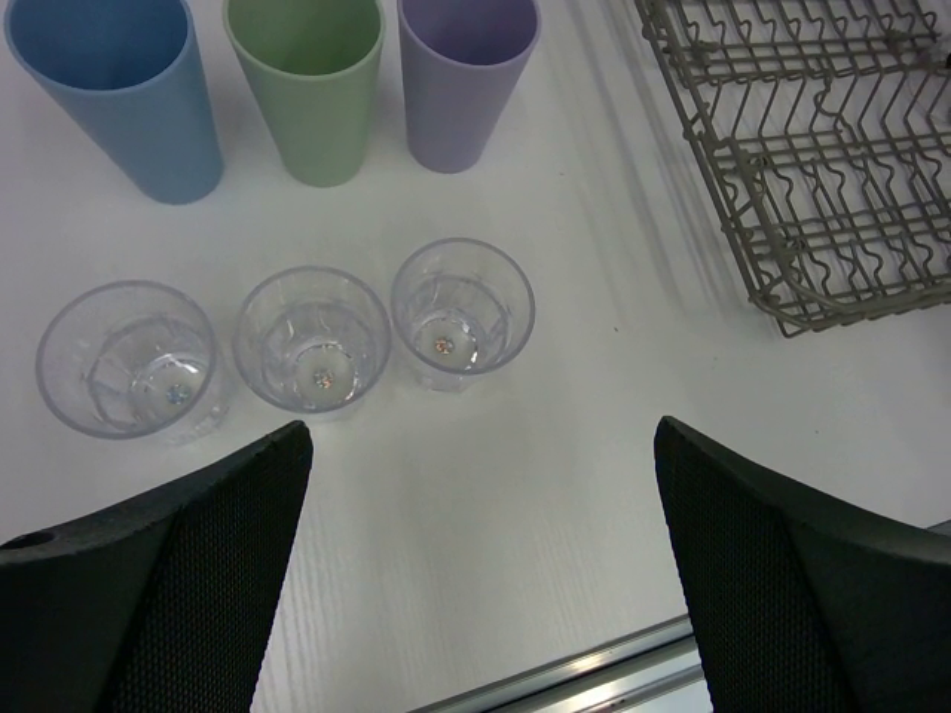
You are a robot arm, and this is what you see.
Prompt: Straight-line from the fingertips, is the upended lilac cup at column 467, row 48 at most 20 centimeters away? Reply YES or NO.
Response: NO

Prompt: hand left of the green cup at column 308, row 52? Reply YES or NO.
Response: NO

Prompt: Which direction, right or left, gets the green cup at column 308, row 52 over to the blue cup at column 116, row 63?
Response: left

